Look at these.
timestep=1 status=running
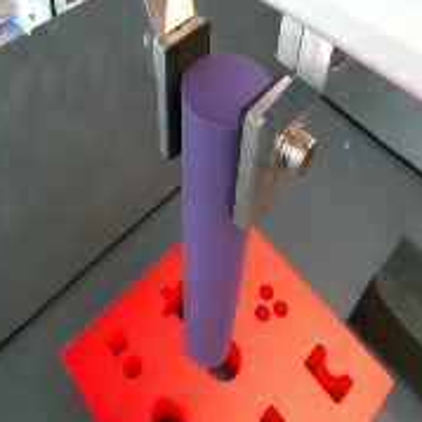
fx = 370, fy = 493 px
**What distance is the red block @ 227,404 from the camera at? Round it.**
33 centimeters

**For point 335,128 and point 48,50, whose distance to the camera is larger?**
point 335,128

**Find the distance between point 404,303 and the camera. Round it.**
45 centimeters

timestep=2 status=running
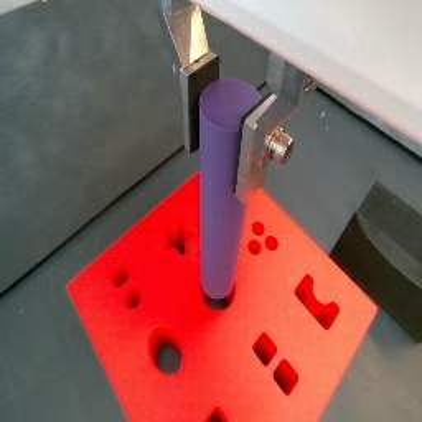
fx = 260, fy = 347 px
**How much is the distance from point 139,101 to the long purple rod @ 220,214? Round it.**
28 centimeters

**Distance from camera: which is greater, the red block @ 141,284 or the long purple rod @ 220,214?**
the red block

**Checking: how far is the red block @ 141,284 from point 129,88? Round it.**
22 centimeters

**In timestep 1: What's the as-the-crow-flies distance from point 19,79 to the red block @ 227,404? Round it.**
34 centimeters

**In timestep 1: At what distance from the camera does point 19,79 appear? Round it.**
40 centimeters

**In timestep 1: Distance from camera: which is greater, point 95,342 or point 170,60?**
point 95,342

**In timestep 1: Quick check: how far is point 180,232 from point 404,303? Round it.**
28 centimeters

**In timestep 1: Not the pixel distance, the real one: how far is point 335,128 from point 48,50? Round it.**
43 centimeters

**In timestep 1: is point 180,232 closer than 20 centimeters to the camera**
no

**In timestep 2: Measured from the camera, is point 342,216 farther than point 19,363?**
yes

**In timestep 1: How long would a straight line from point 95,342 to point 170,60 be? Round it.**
27 centimeters

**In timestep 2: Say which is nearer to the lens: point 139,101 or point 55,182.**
point 55,182

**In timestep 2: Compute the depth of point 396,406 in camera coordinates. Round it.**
27 centimeters

